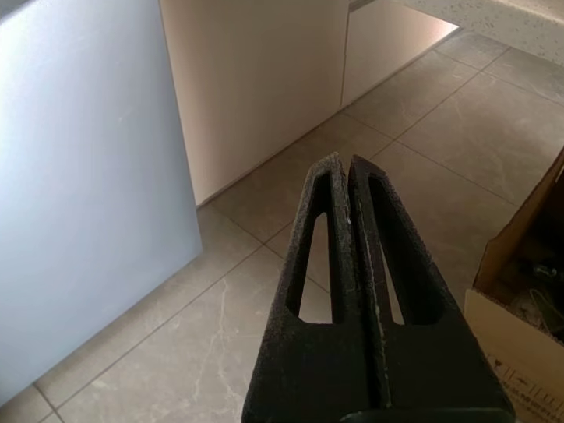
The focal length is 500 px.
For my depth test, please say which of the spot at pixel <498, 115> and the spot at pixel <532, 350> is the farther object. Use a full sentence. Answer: For the spot at pixel <498, 115> versus the spot at pixel <532, 350>, the deeper object is the spot at pixel <498, 115>.
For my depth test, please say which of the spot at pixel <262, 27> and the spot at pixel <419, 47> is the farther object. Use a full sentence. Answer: For the spot at pixel <262, 27> versus the spot at pixel <419, 47>, the deeper object is the spot at pixel <419, 47>.
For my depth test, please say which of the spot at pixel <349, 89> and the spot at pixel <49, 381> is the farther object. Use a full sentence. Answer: For the spot at pixel <349, 89> versus the spot at pixel <49, 381>, the deeper object is the spot at pixel <349, 89>.
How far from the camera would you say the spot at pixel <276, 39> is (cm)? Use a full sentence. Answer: The spot at pixel <276, 39> has a depth from the camera of 118.3 cm.
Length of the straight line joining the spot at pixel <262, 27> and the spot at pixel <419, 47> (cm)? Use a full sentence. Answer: Measured point to point, the spot at pixel <262, 27> and the spot at pixel <419, 47> are 85.8 cm apart.
